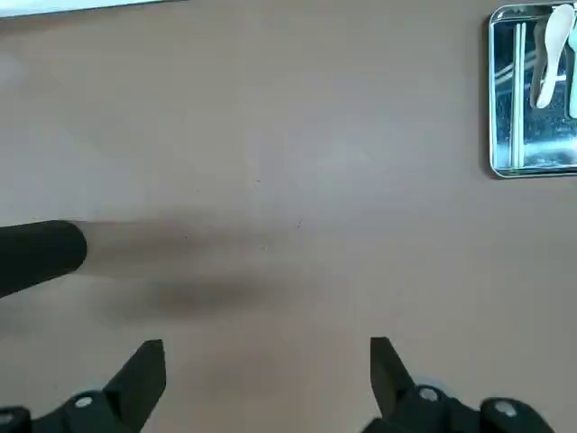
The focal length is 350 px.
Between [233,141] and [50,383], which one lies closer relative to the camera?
[233,141]

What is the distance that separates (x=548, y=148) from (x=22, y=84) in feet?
2.857

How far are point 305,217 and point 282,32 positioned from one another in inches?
11.91

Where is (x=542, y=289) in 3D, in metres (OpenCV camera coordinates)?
(0.418, 0.118, 0.573)

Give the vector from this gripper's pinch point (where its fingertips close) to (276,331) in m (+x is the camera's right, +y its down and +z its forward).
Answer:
(-0.014, 0.139, 0.439)

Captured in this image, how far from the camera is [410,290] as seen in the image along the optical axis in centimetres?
58.1

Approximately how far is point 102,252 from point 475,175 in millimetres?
639

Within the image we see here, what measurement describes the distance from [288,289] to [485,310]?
0.332 meters

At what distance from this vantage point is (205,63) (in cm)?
57.0

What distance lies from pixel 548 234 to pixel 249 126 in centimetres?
52.2

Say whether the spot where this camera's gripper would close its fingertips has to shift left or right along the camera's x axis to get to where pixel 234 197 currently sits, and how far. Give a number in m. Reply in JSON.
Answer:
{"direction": "left", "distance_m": 0.083}

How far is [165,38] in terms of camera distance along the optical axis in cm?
57.0

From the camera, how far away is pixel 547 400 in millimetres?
584

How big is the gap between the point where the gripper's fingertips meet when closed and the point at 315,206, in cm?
43.3

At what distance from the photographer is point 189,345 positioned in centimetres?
60.1

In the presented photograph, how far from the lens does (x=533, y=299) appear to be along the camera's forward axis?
575 millimetres

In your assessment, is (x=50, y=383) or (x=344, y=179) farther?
(x=50, y=383)

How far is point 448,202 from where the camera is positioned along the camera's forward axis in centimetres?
57.0

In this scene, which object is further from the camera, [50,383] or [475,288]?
[50,383]

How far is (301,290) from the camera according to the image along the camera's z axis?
58.8 cm

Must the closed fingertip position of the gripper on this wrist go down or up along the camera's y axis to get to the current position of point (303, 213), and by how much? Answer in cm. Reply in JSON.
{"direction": "up", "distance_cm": 6.2}

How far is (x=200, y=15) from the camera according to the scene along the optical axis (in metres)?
0.565

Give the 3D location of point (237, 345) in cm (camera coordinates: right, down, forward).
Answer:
(-9.0, 21.8, 59.8)

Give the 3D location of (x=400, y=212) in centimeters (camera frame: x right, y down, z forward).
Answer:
(18.3, -0.9, 57.4)

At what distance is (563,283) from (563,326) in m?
0.071
